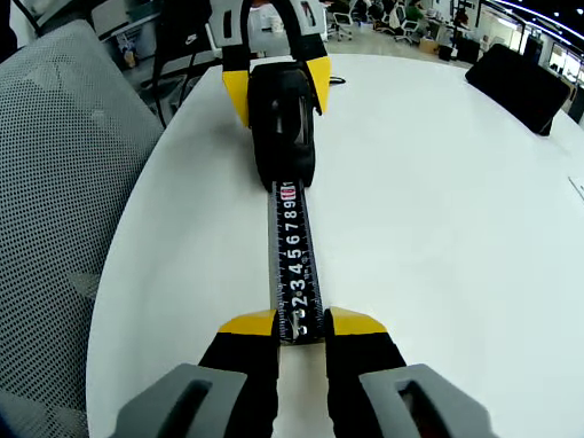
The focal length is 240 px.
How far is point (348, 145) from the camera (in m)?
0.231
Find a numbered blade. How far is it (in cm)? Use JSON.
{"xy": [298, 284], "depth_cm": 12.6}
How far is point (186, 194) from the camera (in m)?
0.194
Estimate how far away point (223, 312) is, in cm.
12.6
